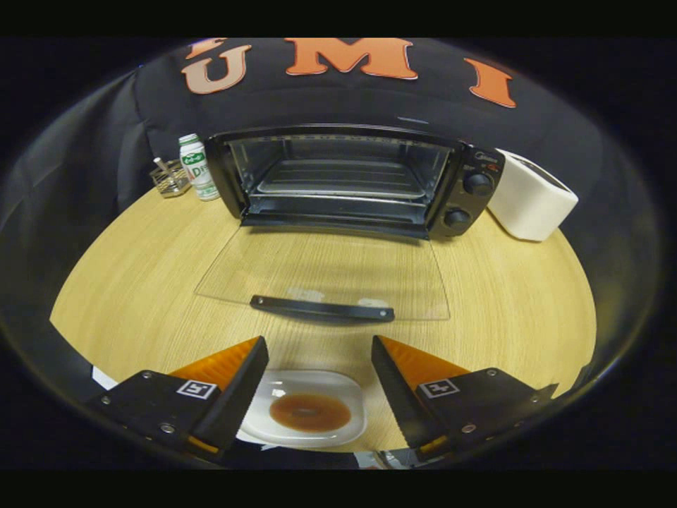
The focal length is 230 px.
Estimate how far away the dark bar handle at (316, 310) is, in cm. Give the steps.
Actual size ≈ 14.0 cm
Edges: (249, 305), (395, 318)
Apparent size = √((395 - 249)² + (318 - 305)²) = 147 px
Depth = focal length · actual size / apparent size = 230 · 14.0 / 147 = 21.9 cm
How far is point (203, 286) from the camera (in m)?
0.284
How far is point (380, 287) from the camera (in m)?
0.270
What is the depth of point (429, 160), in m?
0.263
